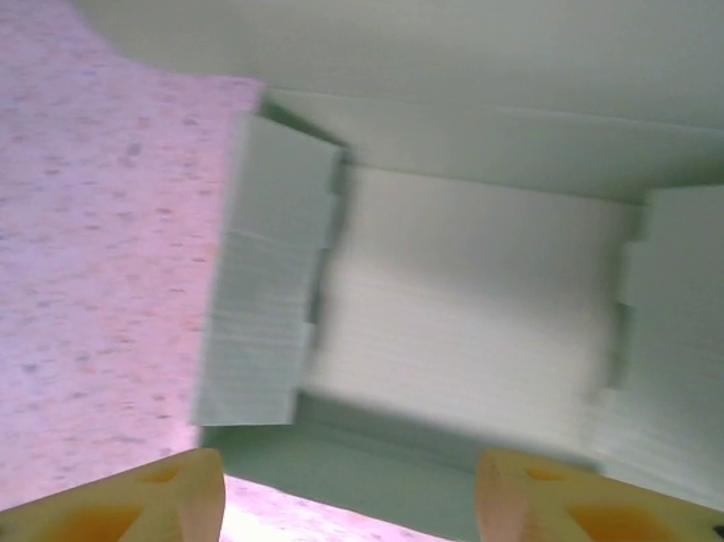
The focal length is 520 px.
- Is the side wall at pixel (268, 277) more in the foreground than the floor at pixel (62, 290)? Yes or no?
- Yes.
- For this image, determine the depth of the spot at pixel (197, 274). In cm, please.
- 20 cm.
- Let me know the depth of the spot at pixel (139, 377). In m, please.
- 0.21 m.
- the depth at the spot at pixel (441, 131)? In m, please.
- 0.16 m.
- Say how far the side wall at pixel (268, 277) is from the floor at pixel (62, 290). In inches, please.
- 4 in.
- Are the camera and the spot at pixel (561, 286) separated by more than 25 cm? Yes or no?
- No.
